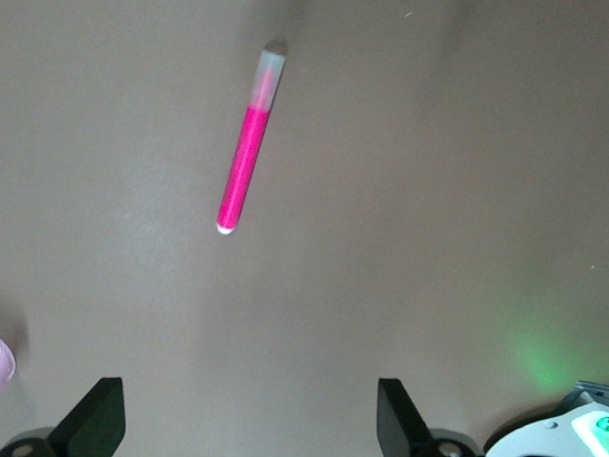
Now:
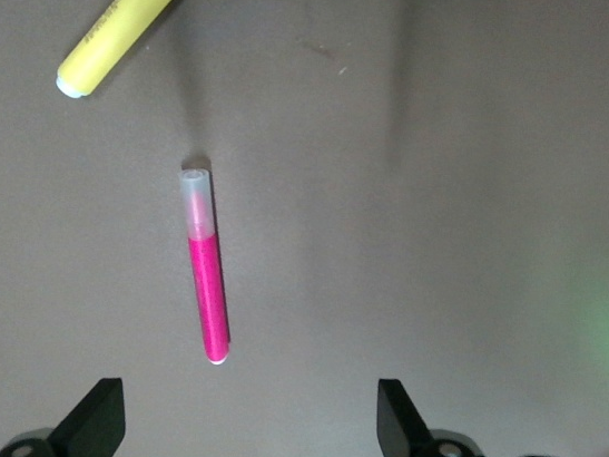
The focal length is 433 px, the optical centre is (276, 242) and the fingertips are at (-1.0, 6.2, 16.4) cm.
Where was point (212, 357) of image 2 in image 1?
[222, 224]
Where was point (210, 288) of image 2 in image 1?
[249, 156]
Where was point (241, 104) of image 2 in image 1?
[328, 15]
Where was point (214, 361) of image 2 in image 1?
[222, 229]
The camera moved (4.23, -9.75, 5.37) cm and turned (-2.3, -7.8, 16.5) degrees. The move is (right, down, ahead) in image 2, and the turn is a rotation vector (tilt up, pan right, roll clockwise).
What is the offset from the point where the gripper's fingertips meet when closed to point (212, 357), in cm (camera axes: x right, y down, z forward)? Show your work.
In image 1: (222, 224)
Lens distortion: small
With the camera's turn undone = (222, 224) rotated by (2.3, 7.8, -16.5) degrees = (275, 215)
Shift in y = 215 - 357 = -142 px
Pixels from centre = 215 - 242 = -27 px
Depth = (focal length × move down - pixels from centre × move ahead) / shift = (433 × (-9.75) - (-27) × 5.37) / (-142) = (-4221.75 - (-144.99)) / (-142) = -4076.76 / (-142) = 28.7 cm
Right of the camera = (x - centre x) × depth / focal length = (212 - 276) × 28.7 / 433 = -4.2 cm
Down from the camera = (y - centre y) × depth / focal length = (357 - 242) × 28.7 / 433 = 7.6 cm
From the fingertips = (right, down, depth) - fingertips = (-4.2, 7.6, 28.7) - (-1.0, 6.2, 16.4) = (-3.2, 1.4, 12.3) cm
Between the fingers? no
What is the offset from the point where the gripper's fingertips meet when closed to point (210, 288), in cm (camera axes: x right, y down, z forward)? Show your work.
In image 1: (249, 156)
Lens distortion: small
With the camera's turn undone = (249, 156) rotated by (2.3, 7.8, -16.5) degrees = (281, 141)
Shift in y = 141 - 288 = -147 px
Pixels from centre = 141 - 242 = -101 px
Depth = (focal length × move down - pixels from centre × move ahead) / shift = (433 × (-9.75) - (-101) × 5.37) / (-147) = (-4221.75 - (-542.37)) / (-147) = -3679.38 / (-147) = 25.0 cm
Right of the camera = (x - centre x) × depth / focal length = (210 - 276) × 25.0 / 433 = -3.8 cm
Down from the camera = (y - centre y) × depth / focal length = (288 - 242) × 25.0 / 433 = 2.7 cm
From the fingertips = (right, down, depth) - fingertips = (-3.8, 2.7, 25.0) - (-1.0, 6.2, 16.4) = (-2.8, -3.5, 8.6) cm
Between the fingers? no
